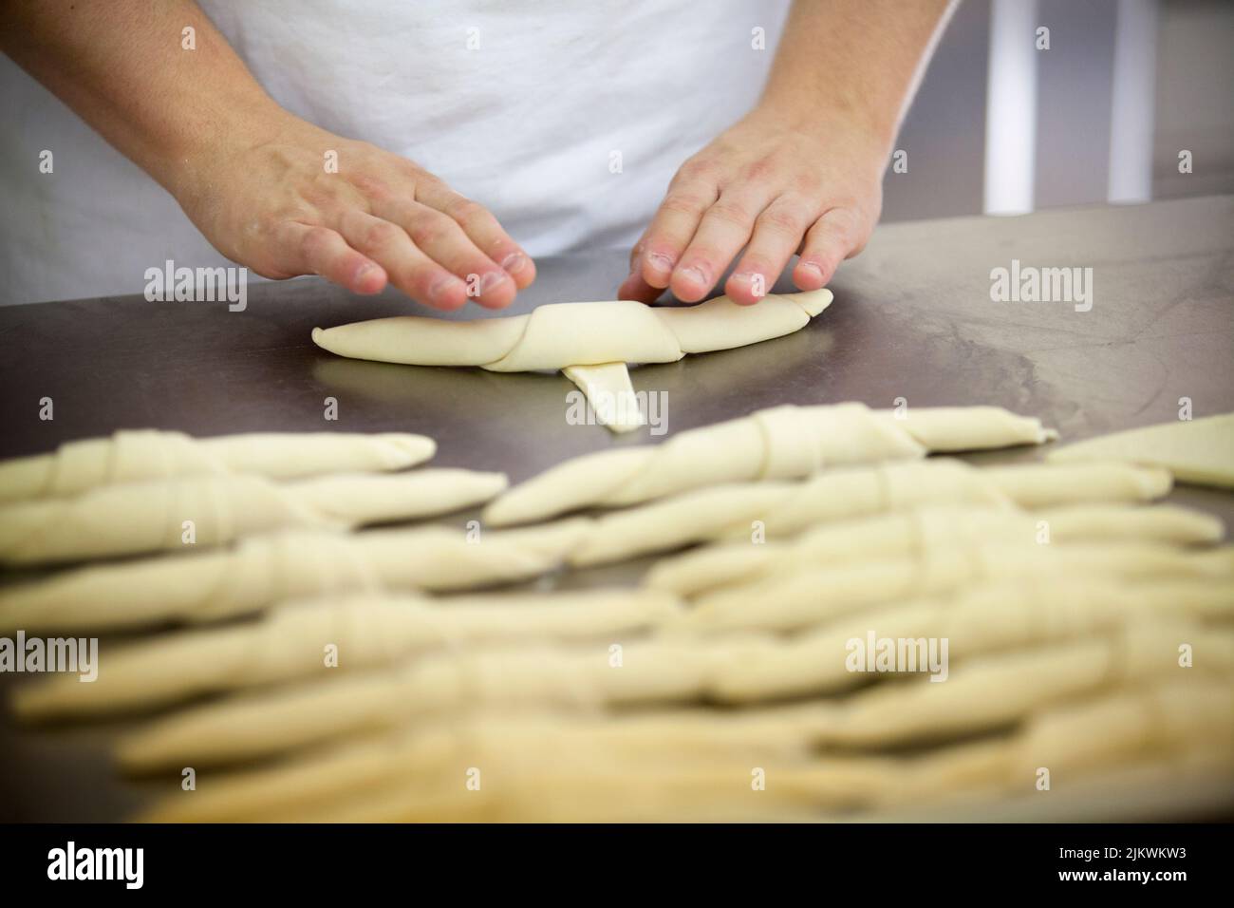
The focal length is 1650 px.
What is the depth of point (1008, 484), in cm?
64.9
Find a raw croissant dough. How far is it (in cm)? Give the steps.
Position in the image: (340, 628)
Opposite edges: (19, 692), (675, 598)
Span in pixels = √((675 − 19)² + (692 − 598)²) = 663 px
Physical span ≈ 23.0 cm
Depth = focal length × physical span ÷ span in pixels = 1650 × 23.0 ÷ 663 = 57.2 cm
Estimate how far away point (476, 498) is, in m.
0.66
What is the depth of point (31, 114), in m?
0.91
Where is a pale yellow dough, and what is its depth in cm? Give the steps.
Position in the image: (756, 452)
Opposite edges: (489, 506), (1032, 418)
Span in pixels = √((1032 − 489)² + (506 − 418)²) = 550 px
Physical span ≈ 22.4 cm
Depth = focal length × physical span ÷ span in pixels = 1650 × 22.4 ÷ 550 = 67.2 cm
